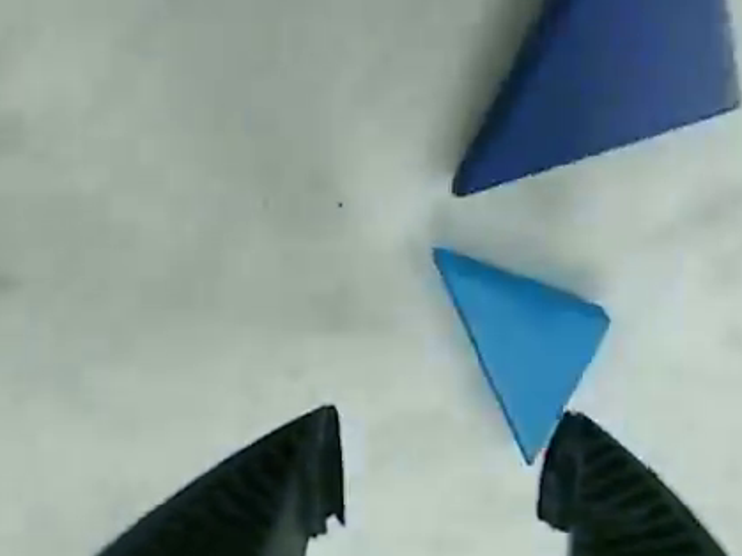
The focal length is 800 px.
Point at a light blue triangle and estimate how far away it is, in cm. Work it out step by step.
Position in the image: (525, 339)
Edge pixels: (478, 358), (598, 305)
Apparent size = √((598 − 478)² + (358 − 305)²) = 131 px
Physical size ≈ 2.5 cm
Depth = focal length × physical size / apparent size = 800 × 2.5 / 131 = 15.3 cm
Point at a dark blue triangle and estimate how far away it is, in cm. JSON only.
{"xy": [622, 50], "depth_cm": 12.8}
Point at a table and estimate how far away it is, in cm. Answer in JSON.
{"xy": [66, 147], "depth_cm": 14.0}
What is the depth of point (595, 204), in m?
0.145
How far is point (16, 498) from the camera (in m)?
0.170
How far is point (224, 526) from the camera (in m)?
0.099
